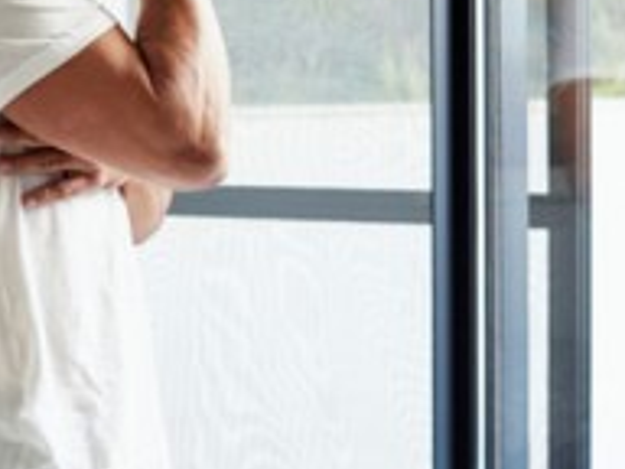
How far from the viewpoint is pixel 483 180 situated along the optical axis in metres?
2.86

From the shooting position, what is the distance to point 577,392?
2771mm

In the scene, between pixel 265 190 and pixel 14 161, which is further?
pixel 265 190

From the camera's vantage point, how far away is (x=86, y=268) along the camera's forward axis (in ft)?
7.27

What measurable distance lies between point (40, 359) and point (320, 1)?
0.96m

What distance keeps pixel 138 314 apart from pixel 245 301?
84 centimetres

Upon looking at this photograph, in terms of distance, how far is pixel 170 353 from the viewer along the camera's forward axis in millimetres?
3214

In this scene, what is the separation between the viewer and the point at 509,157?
2.84m

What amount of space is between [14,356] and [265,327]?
955 mm

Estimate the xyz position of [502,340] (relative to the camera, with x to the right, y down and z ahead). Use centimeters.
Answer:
(20, 11, 285)

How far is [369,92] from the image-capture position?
9.73 feet

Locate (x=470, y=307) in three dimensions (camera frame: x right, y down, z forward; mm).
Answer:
(164, 76, 2874)

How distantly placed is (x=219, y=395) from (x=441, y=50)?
53 centimetres

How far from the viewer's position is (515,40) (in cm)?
283

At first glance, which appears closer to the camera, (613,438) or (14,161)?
(14,161)

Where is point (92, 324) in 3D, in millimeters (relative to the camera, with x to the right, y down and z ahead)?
(-178, 73, 2204)

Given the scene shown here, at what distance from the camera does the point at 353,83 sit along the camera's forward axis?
298 cm

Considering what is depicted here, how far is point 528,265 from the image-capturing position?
2820 mm

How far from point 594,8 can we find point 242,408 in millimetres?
660

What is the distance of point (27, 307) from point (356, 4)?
91 centimetres
